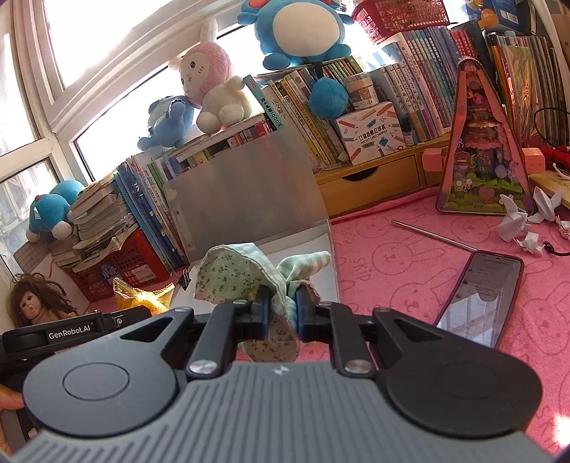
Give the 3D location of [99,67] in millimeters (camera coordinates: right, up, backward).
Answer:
(-549, 481, -541)

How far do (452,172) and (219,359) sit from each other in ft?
1.36

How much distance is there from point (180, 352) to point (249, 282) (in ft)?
0.19

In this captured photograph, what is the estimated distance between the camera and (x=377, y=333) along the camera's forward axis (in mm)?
80

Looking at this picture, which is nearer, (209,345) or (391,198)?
(209,345)

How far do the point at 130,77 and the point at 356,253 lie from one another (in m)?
0.75

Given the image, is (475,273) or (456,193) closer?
(475,273)

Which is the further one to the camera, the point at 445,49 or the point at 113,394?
the point at 445,49

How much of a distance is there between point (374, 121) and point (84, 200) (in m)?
0.67

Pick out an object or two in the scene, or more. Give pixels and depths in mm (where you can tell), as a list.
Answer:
- doll (32, 303)
- metal straw (435, 235): 352 mm
- phone (481, 296): 221 mm
- pink triangular toy box (487, 149): 293 mm
- packet (142, 296)

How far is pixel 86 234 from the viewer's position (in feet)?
1.84

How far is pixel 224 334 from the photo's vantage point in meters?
0.07

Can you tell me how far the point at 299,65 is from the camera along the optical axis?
1.539ft

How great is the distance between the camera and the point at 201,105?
563mm

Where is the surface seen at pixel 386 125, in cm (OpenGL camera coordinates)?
(19.5, 19.3, -44.6)

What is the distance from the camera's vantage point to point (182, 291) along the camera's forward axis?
18.83 inches

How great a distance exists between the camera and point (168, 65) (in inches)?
22.47

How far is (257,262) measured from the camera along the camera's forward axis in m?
0.12
